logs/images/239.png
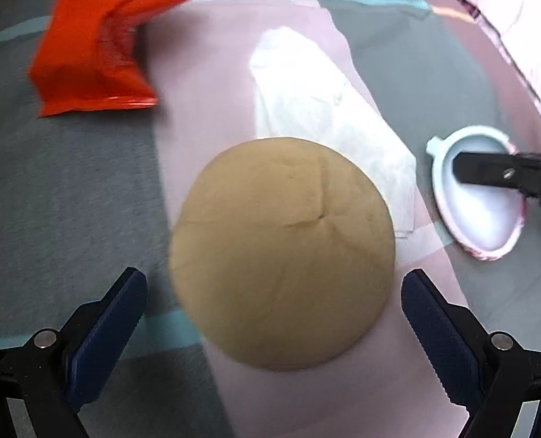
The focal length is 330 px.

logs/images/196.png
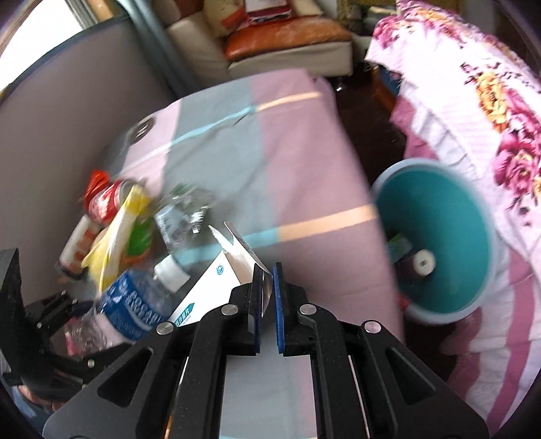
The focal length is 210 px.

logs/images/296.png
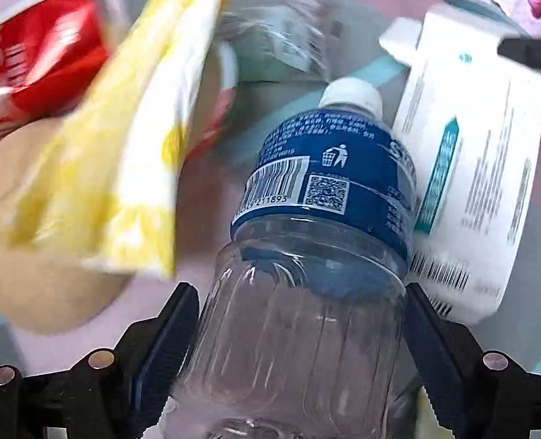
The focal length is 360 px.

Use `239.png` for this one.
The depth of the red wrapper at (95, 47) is 10.7 centimetres.
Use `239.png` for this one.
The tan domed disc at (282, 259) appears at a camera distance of 10.6 centimetres.
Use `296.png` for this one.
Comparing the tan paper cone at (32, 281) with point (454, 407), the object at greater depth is the tan paper cone at (32, 281).
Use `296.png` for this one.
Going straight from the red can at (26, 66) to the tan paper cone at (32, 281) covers 9.2 centimetres.
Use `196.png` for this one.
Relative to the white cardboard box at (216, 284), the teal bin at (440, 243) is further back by 18.2 centimetres.
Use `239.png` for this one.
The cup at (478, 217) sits 15.8 centimetres from the camera.
